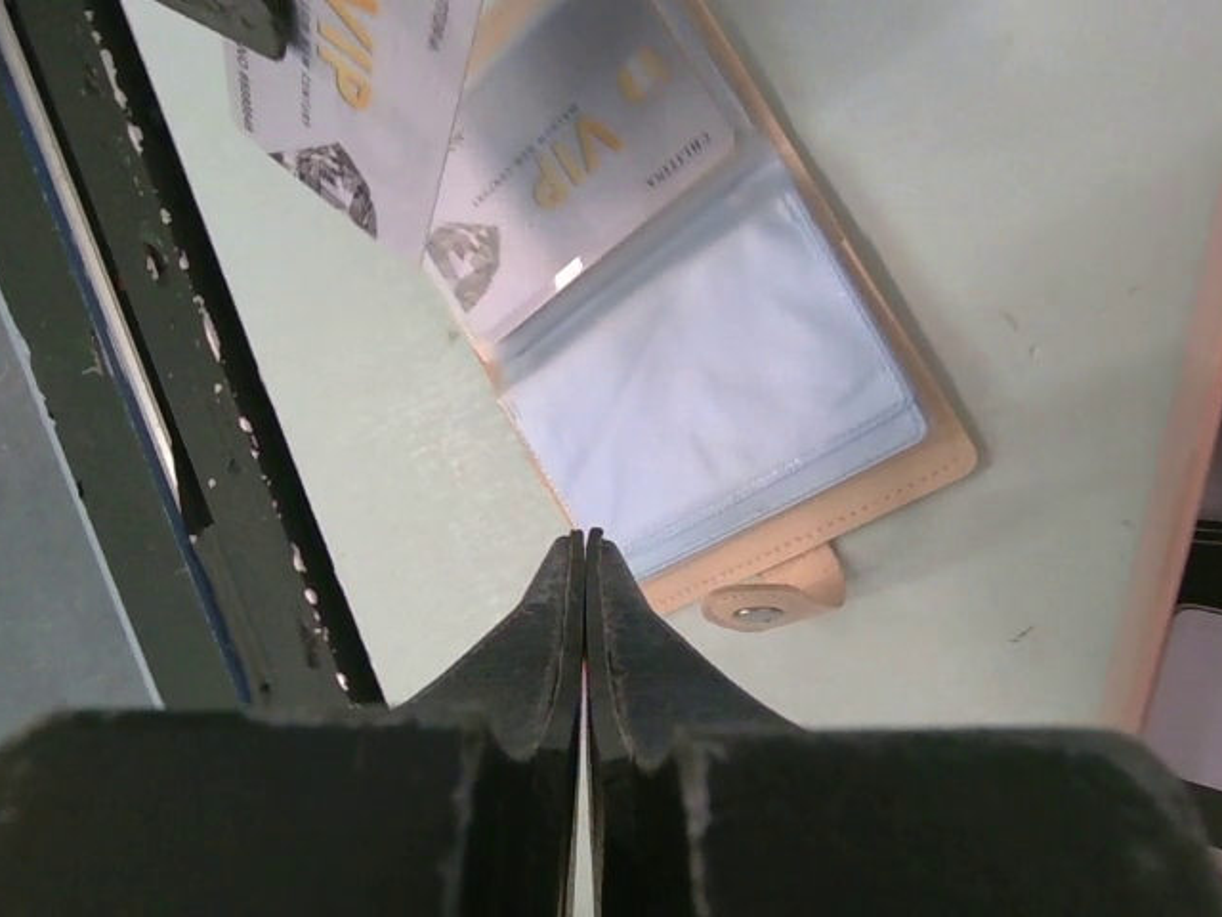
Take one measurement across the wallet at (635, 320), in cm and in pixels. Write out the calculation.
Physical size ≈ 9.9 cm
Endpoints: (500, 401), (831, 205)
Size in pixels = √((831 − 500)² + (401 − 205)²) = 385 px
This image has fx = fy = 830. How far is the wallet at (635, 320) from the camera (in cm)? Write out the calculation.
Distance from the camera = focal length × physical size ÷ size in pixels = 830 × 9.9 ÷ 385 = 21.3 cm
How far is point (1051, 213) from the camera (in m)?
0.16
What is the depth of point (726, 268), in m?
0.19
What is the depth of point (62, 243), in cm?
32.5
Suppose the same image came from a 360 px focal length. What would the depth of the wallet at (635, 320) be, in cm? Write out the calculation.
Distance from the camera = focal length × physical size ÷ size in pixels = 360 × 9.9 ÷ 385 = 9.3 cm
